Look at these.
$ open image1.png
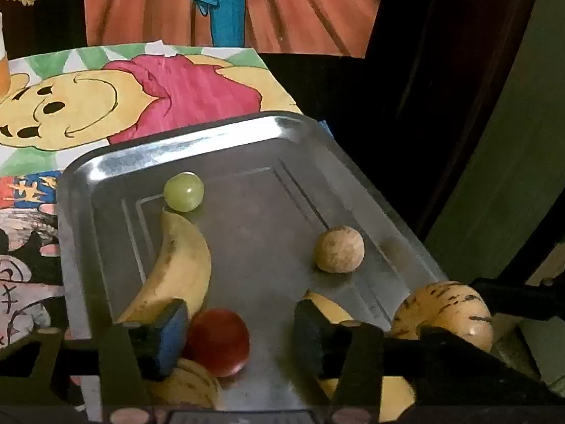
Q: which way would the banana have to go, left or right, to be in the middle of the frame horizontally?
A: right
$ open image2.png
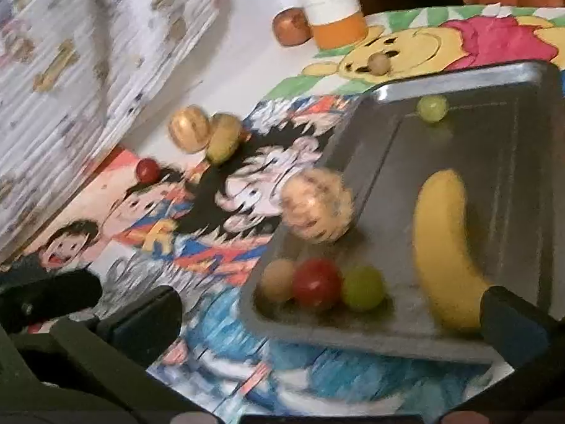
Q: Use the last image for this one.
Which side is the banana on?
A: right
